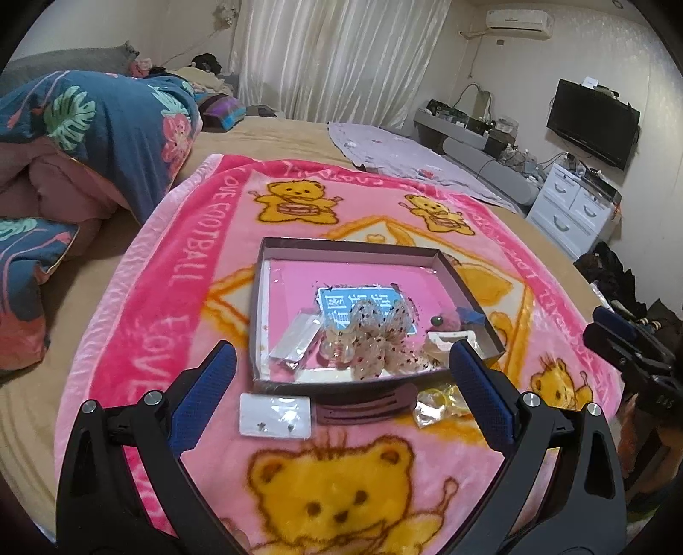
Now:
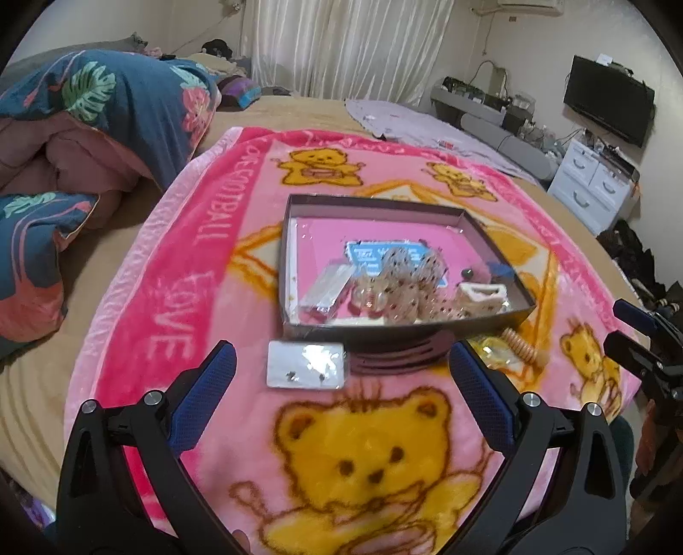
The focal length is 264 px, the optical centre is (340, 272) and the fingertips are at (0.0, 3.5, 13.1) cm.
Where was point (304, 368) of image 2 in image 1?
[274, 419]
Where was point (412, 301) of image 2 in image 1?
[378, 355]
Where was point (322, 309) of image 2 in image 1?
[291, 363]
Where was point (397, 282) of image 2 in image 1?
[364, 334]
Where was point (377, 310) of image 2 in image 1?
[345, 361]
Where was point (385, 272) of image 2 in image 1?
[353, 325]
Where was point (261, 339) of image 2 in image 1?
[233, 389]
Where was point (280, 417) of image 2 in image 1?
[253, 463]
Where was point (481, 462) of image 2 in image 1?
[442, 503]
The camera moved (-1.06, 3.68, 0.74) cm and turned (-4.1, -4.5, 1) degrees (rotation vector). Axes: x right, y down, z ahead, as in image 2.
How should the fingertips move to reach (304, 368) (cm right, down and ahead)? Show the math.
In image 1: (274, 419)
Lens distortion: too large to triangulate
Estimated depth ≈ 20.7 cm
Right of the camera ≈ -3.0 cm
Down from the camera ≈ 7.9 cm
From the fingertips = (right, down, depth) − fingertips = (-3.0, 7.9, 20.7) − (0.0, 3.5, 13.1) = (-3.0, 4.4, 7.6) cm
Would the fingertips close on that exact spot? no
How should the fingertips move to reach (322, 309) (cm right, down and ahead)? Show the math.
In image 1: (291, 363)
Lens distortion: too large to triangulate
Estimated depth ≈ 25.1 cm
Right of the camera = (x − centre x) × depth / focal length = (322 − 340) × 25.1 / 264 = -1.7 cm
Down from the camera = (y − centre y) × depth / focal length = (309 − 272) × 25.1 / 264 = 3.5 cm
From the fingertips = (right, down, depth) − fingertips = (-1.7, 3.5, 25.1) − (0.0, 3.5, 13.1) = (-1.7, 0.0, 12.0) cm
Would the fingertips close on that exact spot? no
